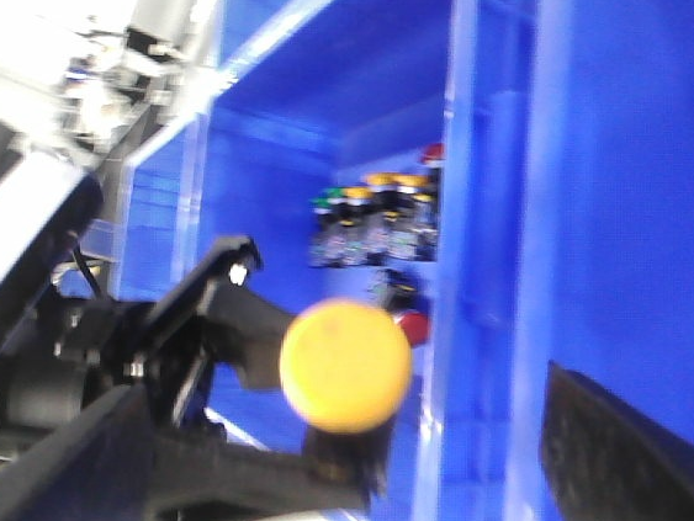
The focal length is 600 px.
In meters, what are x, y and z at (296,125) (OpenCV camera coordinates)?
(-0.054, -0.146, 0.649)

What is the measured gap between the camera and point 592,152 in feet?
0.70

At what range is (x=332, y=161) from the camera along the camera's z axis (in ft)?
2.23

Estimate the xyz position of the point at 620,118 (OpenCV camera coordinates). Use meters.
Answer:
(0.098, -0.051, 0.218)

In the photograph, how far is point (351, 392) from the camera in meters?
0.16

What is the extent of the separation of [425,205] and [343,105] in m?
0.15

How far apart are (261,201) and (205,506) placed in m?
0.47

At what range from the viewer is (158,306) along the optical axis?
0.713ft

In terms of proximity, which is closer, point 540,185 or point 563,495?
point 563,495

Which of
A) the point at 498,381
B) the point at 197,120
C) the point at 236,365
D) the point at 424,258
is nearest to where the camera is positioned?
the point at 236,365

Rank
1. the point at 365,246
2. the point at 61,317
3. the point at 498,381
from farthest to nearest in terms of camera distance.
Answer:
the point at 365,246 → the point at 498,381 → the point at 61,317

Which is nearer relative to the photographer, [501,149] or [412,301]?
[501,149]

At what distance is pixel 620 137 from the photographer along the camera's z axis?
0.714 feet

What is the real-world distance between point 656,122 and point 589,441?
0.17m

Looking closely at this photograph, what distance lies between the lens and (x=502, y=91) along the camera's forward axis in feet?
0.84

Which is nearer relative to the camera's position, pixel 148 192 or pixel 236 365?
pixel 236 365

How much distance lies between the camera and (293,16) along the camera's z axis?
437 millimetres

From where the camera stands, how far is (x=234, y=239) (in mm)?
240

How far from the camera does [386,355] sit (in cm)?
16.6

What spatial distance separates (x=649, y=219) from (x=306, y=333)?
13.5 centimetres

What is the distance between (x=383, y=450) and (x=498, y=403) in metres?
0.08

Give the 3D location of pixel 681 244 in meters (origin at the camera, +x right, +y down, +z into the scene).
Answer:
(0.123, -0.006, 0.226)

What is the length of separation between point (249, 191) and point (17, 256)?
46.1 cm
